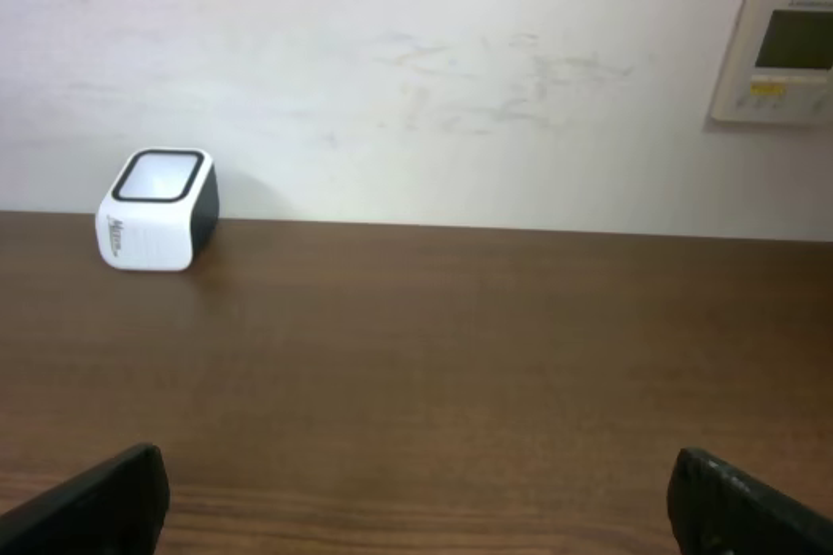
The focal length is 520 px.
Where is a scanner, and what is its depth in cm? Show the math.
Pixel: (159, 207)
Edges: (97, 209), (218, 209)
Span in the image = 218 - 97 = 121 px
Physical span: about 11.8 cm
Depth = focal length * physical span / span in the image = 520 * 11.8 / 121 = 50.7 cm
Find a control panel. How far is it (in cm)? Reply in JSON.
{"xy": [808, 58], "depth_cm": 54.4}
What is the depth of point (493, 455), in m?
0.321
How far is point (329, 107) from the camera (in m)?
0.569
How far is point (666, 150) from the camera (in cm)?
59.0
